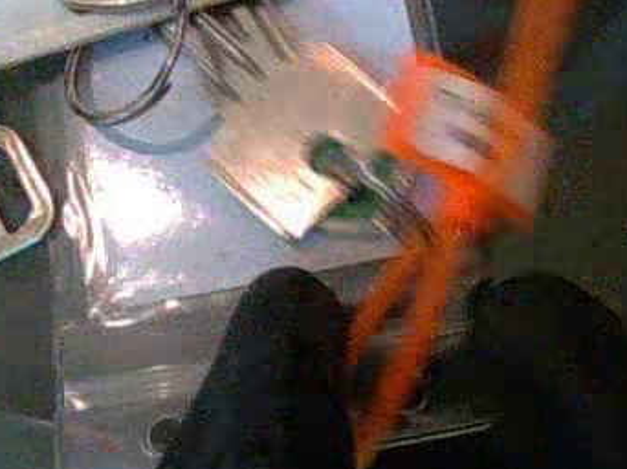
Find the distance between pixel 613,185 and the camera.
10.6 centimeters
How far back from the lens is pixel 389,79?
11.0 centimeters
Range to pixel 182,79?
11.4 centimeters
